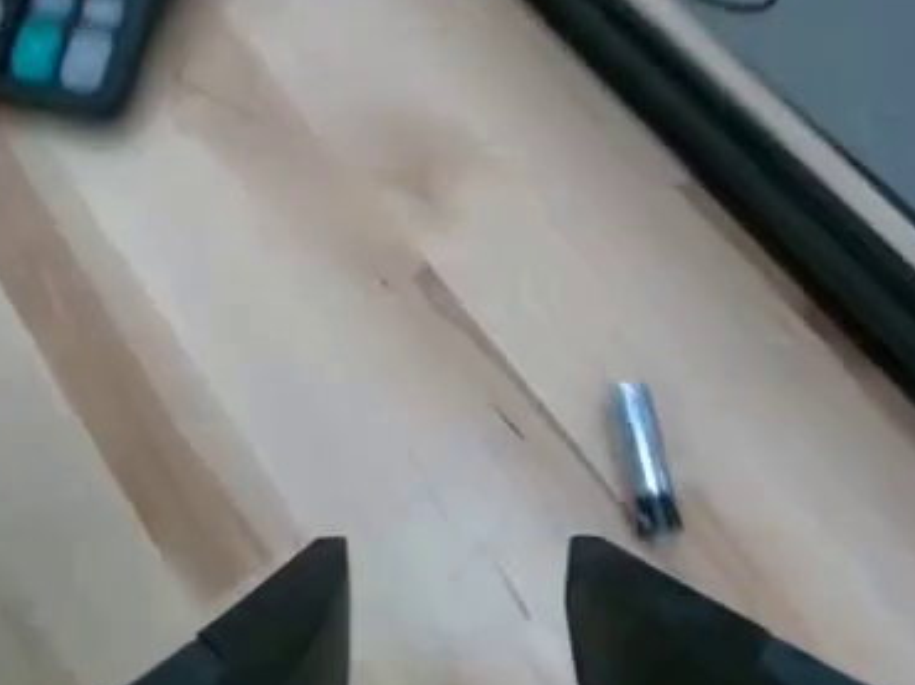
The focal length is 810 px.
Which of the silver-and-black battery near x=656, y=518 and the black calculator sits nearer to my fingertips? Answer: Given the silver-and-black battery near x=656, y=518 and the black calculator, the closer one to the gripper is the silver-and-black battery.
